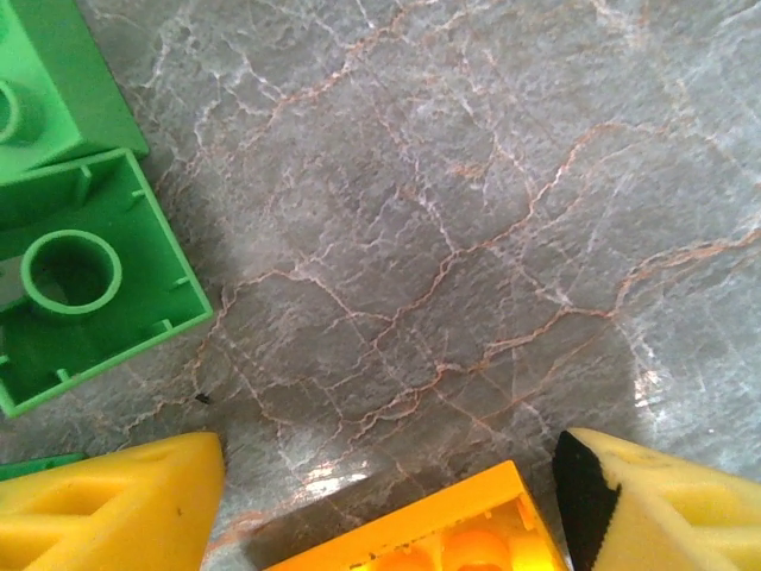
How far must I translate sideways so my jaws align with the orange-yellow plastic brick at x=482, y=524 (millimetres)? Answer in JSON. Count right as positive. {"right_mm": 19}
